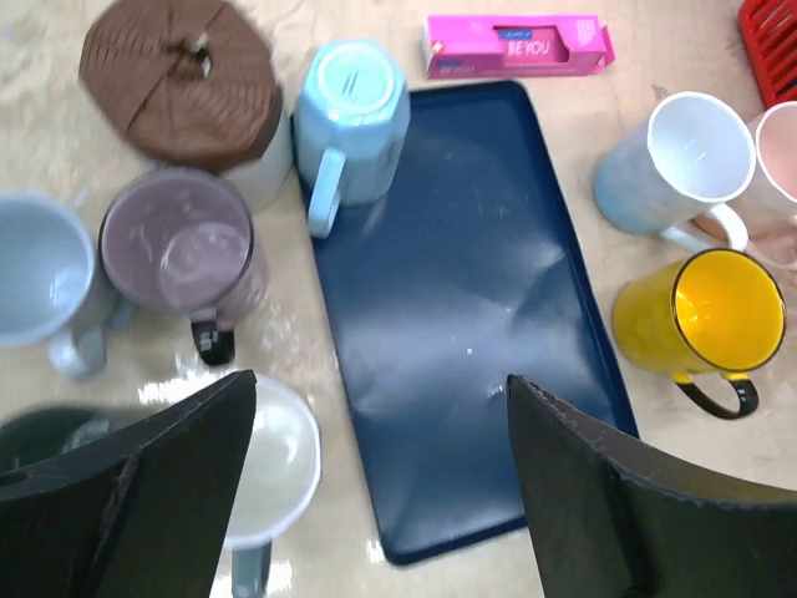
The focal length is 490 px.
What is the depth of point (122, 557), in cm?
7.7
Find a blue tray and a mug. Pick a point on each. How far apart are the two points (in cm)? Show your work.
Blue tray: pixel (455, 283), depth ≈ 39.7 cm
Mug: pixel (704, 314), depth ≈ 39.5 cm
Offset in the image plane ≈ 20.6 cm
Depth offset = 39.7 − 39.5 = 0.2 cm
Straight-line distance = √(offset in the image plane² + depth offset²) = √(20.6² + 0.2²) = 20.6 cm
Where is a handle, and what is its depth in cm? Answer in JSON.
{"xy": [325, 202], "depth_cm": 33.1}
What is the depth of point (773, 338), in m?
0.34
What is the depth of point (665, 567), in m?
0.06
